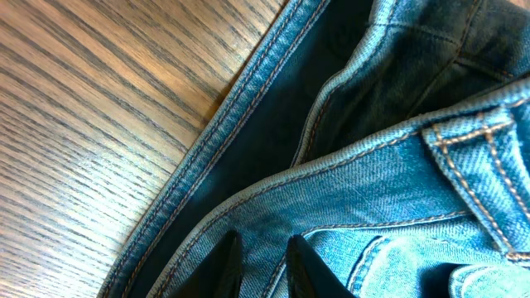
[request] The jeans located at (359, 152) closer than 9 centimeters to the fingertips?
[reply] Yes
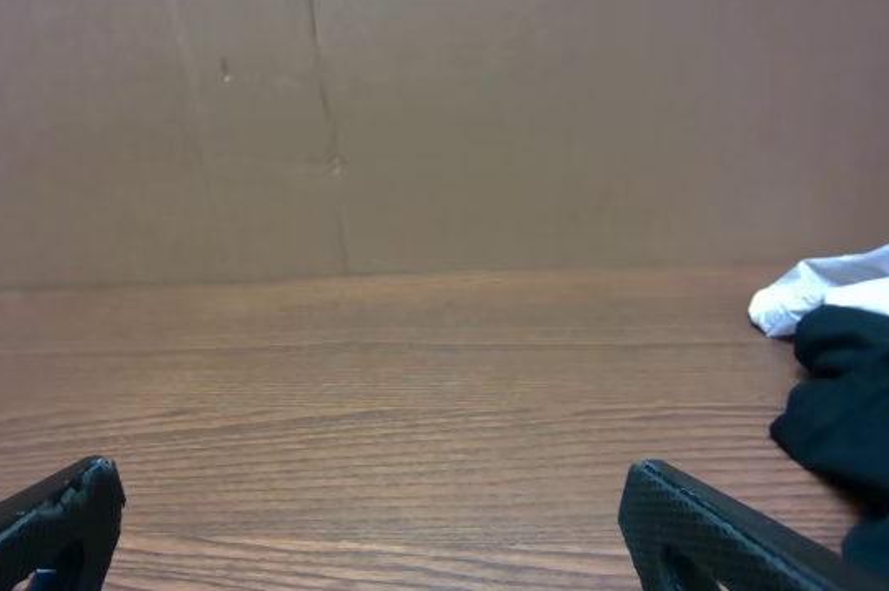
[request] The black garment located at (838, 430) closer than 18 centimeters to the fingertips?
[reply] No
